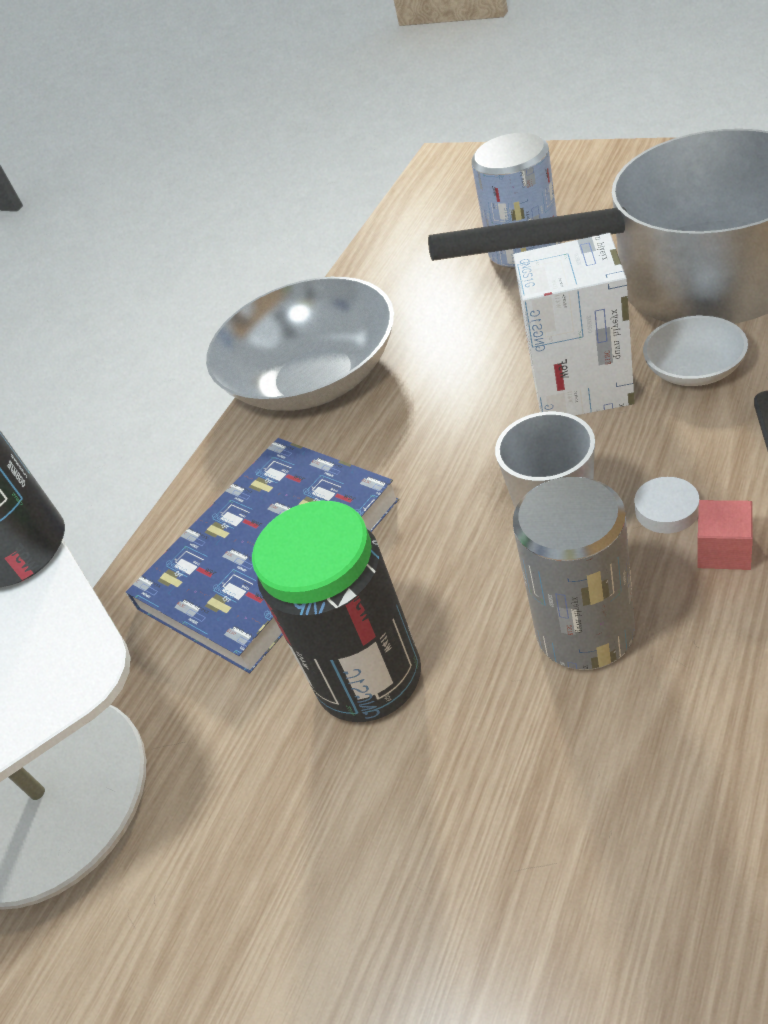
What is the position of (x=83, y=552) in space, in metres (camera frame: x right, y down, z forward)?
(-0.625, 0.084, 1.956)

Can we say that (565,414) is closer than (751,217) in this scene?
Yes

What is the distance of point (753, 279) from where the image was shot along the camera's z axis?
30.97 inches

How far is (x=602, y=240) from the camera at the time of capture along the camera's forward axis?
2.402 ft

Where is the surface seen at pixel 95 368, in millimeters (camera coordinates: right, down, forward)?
(-745, -371, 2430)

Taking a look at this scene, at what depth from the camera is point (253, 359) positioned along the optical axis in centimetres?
92.9

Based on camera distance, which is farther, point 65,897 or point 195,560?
point 195,560

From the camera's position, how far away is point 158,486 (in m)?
2.044

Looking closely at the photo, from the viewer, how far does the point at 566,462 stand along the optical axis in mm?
675

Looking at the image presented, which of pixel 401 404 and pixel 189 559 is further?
pixel 401 404

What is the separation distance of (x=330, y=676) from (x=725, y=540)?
10.88 inches

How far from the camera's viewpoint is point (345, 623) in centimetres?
55.3

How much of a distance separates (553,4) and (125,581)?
10.737 ft

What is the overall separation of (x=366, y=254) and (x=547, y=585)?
59.5cm

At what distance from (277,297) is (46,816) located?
53.5cm

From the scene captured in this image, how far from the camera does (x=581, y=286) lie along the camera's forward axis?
69.8cm

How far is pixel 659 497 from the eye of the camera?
69.0 centimetres
